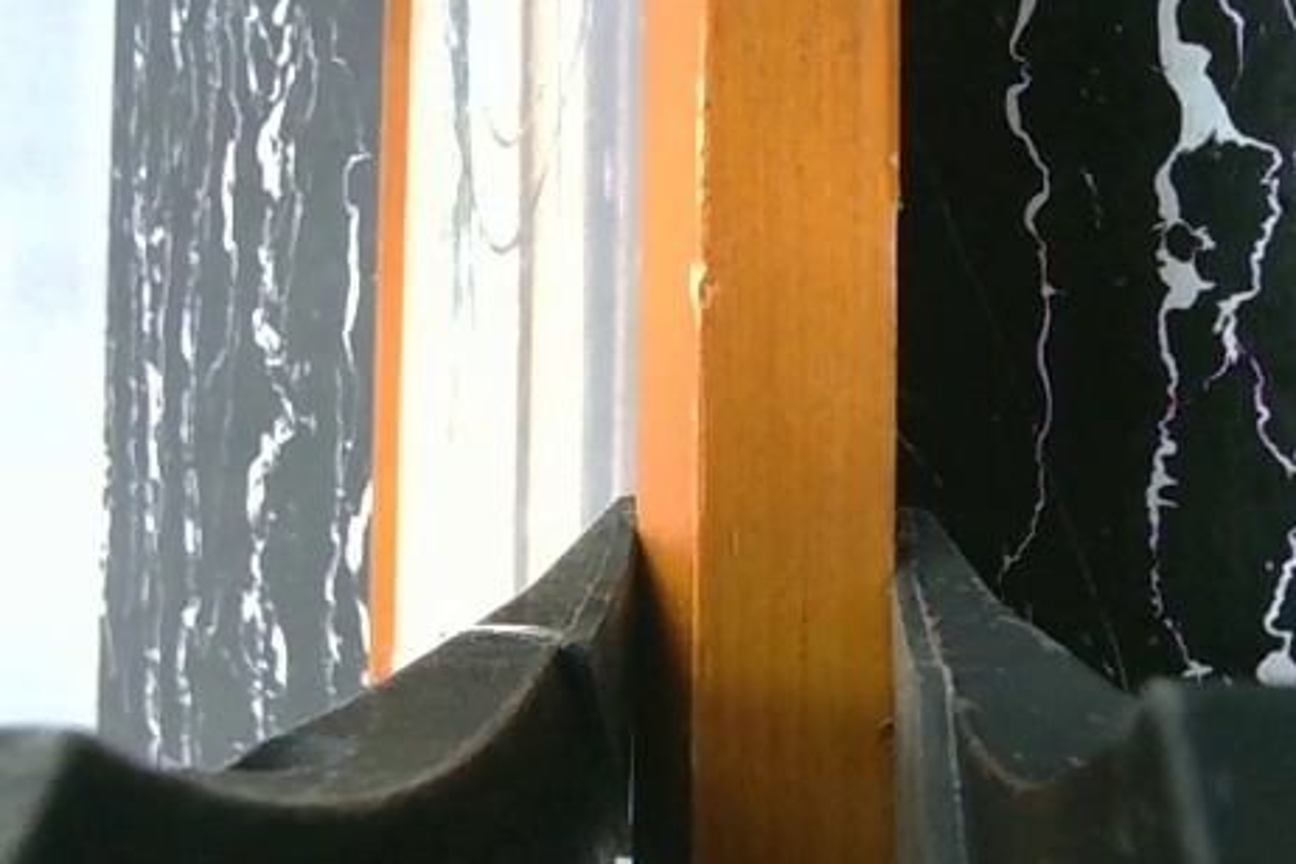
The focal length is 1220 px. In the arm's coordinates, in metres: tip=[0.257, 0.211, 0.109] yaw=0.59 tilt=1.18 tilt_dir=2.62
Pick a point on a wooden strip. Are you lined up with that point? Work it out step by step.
Wooden strip: pixel (767, 93)
Where the gripper would land if lowered straight down: (1180, 522)
Gap right in the picture ≈ 0.028 m, after correcting for the viewing angle (in raw pixels, the point is left of the landing spot)
Gap up in the picture ≈ 0.043 m
Picture right, in the arm's axes = (cos(yaw), sin(yaw)) = (cos(0.59), sin(0.59)) = (0.831, 0.556)
Picture up, in the arm's axes = (-sin(yaw), cos(yaw)) = (-0.556, 0.831)
Move = gap right × picture right + gap up × picture up = 0.028 × (0.831, 0.556) + 0.043 × (-0.556, 0.831) = (-0.001, 0.051) m
Target = tip + move = (0.257, 0.211) + (-0.001, 0.051) = (0.256, 0.262) m
Distance to move = √((-0.001)² + 0.051²) = 0.051 m
Lined up (within 0.02 m)? 0.051 ≥ 0.02, so no
